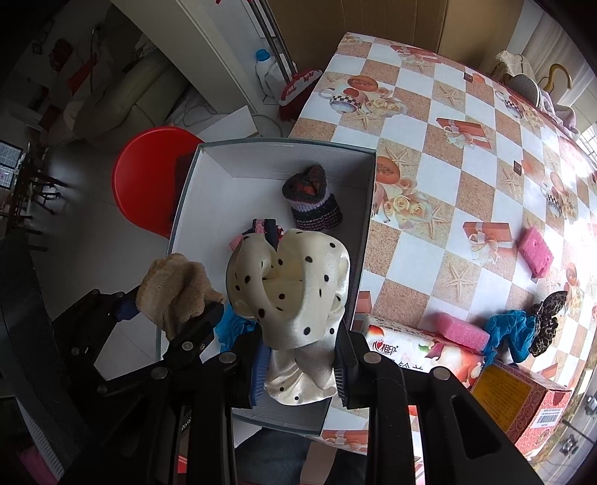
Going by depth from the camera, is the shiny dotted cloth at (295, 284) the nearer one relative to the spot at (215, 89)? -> Yes.
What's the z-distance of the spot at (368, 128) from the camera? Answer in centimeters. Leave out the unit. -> 29.5
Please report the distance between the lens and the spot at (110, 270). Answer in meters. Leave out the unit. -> 1.144
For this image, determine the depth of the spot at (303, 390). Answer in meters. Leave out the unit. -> 0.120
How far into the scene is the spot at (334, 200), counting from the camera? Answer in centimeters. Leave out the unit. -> 25.8
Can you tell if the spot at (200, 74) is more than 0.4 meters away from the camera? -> Yes.
